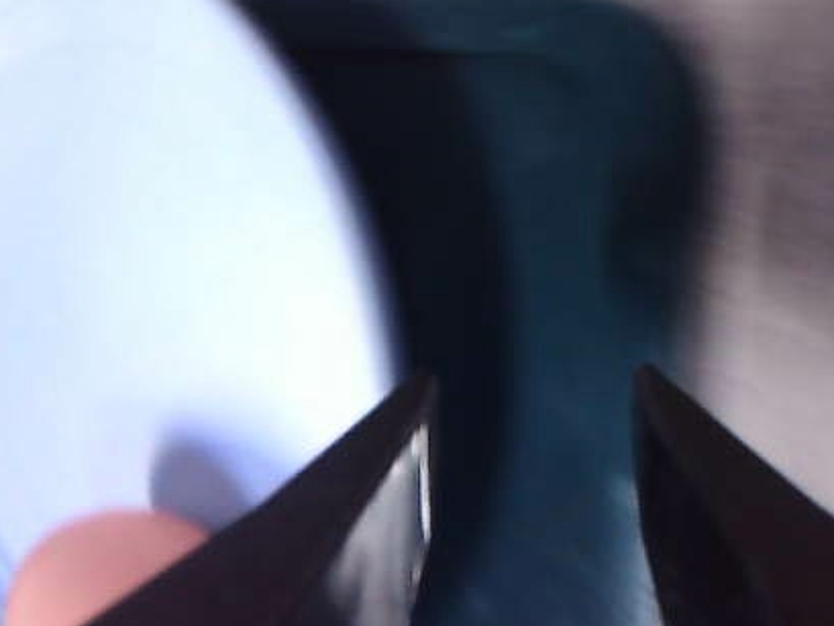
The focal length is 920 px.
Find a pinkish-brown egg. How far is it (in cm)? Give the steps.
Pixel: (96, 578)
Edge pixels: (3, 625), (161, 514)
Size in pixels = sqrt((161 - 3)^2 + (625 - 514)^2) = 193 px
True size ≈ 3.5 cm
Distance from the camera = focal length * true size / size in pixels = 920 * 3.5 / 193 = 16.7 cm
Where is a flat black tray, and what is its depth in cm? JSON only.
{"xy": [553, 202], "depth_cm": 15.8}
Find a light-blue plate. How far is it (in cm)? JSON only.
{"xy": [64, 202], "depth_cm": 22.0}
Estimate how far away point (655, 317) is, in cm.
15.0
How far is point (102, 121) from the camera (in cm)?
20.5
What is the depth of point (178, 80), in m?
0.186
